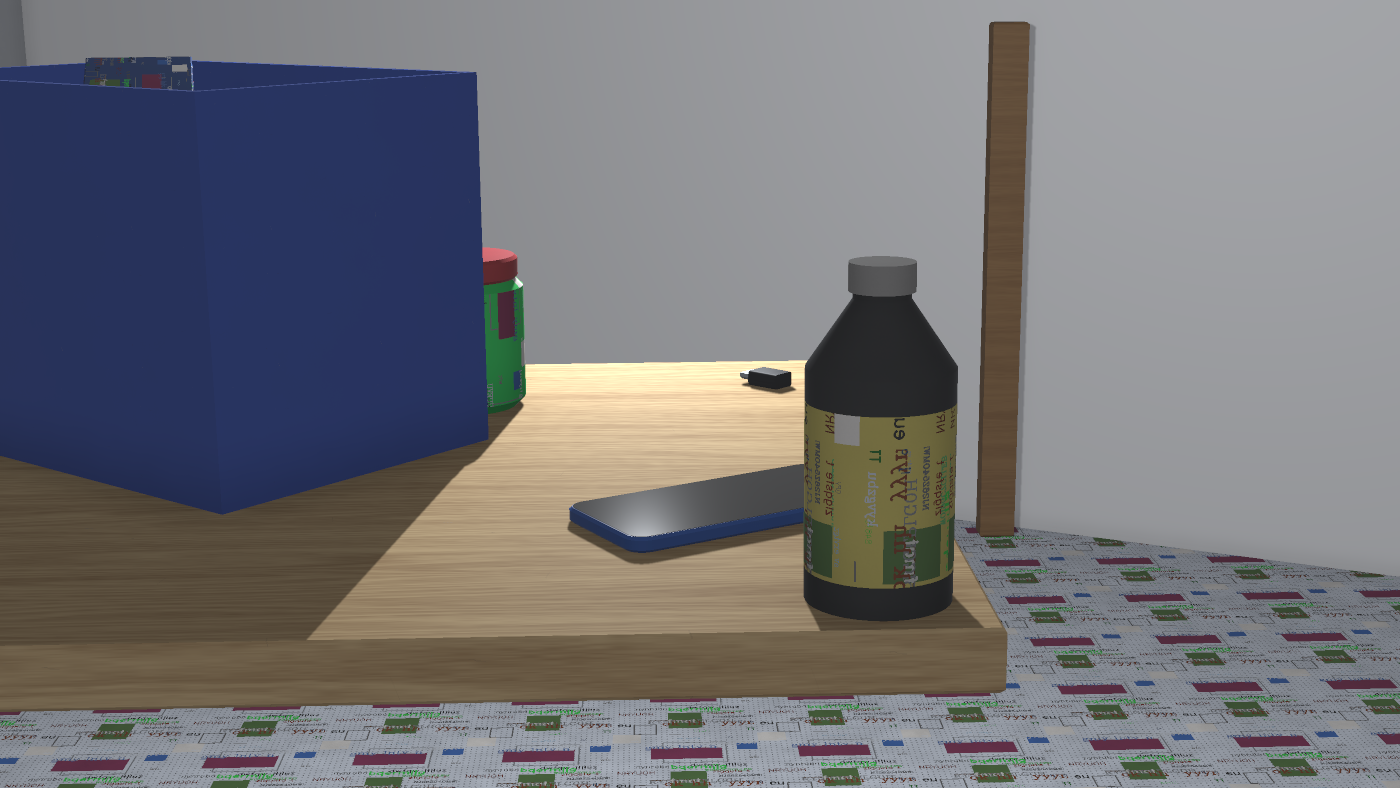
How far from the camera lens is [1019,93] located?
3.70 metres

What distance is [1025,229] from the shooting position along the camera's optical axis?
383.2 cm

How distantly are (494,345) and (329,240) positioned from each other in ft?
0.63

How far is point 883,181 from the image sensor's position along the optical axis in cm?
394.9

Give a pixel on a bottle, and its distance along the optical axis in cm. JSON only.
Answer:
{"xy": [880, 454], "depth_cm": 81.1}

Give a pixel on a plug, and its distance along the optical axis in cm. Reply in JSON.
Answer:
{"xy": [768, 377], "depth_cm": 127.7}

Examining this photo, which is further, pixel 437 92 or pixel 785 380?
pixel 785 380

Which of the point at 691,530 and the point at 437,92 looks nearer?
the point at 691,530

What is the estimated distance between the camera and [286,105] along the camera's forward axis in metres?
0.99

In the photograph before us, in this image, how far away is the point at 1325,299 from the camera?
141.49 inches

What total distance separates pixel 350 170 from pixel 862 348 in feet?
1.17

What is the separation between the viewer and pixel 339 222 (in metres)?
1.03

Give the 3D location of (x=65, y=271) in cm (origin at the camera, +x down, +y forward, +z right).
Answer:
(-6.7, 104.3, -34.9)

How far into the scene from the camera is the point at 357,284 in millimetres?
1049

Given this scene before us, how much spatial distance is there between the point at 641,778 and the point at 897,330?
2042 mm

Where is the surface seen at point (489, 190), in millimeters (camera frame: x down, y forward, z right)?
(-472, 4394, -488)

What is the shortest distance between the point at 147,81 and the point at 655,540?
462 millimetres

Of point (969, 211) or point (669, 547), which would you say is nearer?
point (669, 547)

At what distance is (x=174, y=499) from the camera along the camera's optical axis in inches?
40.12
